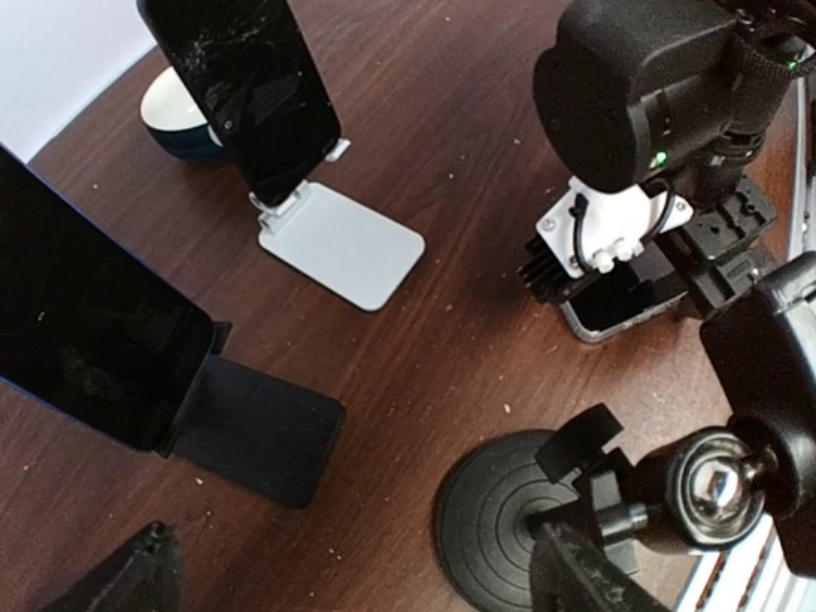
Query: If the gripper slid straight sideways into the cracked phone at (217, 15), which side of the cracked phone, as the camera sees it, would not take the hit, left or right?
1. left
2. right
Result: 1
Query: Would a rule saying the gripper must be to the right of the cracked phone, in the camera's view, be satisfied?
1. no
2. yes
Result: 2
